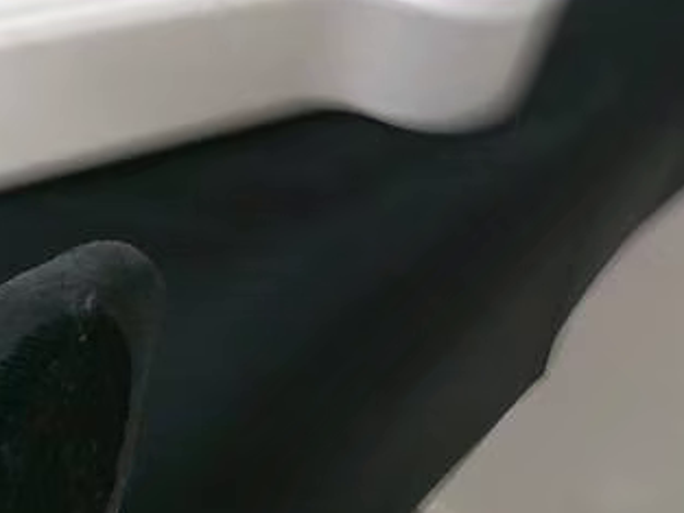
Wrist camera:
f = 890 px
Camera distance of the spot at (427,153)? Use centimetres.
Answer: 22 cm
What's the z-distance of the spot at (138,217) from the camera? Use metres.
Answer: 0.19 m
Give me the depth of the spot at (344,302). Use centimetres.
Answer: 19 cm
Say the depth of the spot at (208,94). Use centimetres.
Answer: 19 cm
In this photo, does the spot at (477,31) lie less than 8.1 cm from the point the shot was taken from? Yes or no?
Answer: No
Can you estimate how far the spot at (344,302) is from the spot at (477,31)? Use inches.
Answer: 3 in
